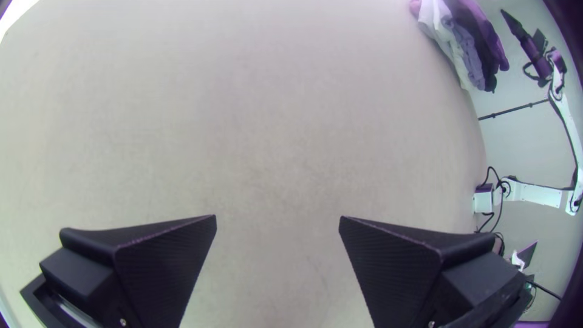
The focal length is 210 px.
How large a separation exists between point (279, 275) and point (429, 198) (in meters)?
0.252

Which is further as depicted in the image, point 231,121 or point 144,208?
point 231,121

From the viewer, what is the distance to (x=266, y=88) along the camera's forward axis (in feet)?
0.578

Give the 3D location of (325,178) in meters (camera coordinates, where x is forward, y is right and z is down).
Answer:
(0.187, 0.044, 0.010)

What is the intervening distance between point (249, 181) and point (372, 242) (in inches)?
4.20

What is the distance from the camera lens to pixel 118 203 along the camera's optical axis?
0.401 feet

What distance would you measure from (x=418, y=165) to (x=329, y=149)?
16.3 centimetres

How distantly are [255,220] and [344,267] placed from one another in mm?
105

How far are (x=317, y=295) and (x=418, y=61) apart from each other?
0.434 meters

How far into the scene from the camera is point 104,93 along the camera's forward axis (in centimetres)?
12.3

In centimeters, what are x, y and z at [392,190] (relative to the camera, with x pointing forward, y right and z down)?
(22.0, 13.6, 2.6)

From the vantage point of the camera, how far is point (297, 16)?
0.667 feet

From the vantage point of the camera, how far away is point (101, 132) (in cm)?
12.1

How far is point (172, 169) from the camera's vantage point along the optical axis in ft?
0.464

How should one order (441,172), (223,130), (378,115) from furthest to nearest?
(441,172)
(378,115)
(223,130)

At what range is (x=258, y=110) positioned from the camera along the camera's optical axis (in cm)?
17.1

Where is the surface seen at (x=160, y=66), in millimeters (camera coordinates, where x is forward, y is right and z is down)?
(144, -100, -87)

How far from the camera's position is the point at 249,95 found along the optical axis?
170 mm

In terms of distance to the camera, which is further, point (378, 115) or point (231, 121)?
point (378, 115)

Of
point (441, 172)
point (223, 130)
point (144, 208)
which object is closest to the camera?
point (144, 208)

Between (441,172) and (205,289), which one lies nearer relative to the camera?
(205,289)

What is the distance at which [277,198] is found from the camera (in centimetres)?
16.8

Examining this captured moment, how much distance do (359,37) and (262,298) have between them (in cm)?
33.6
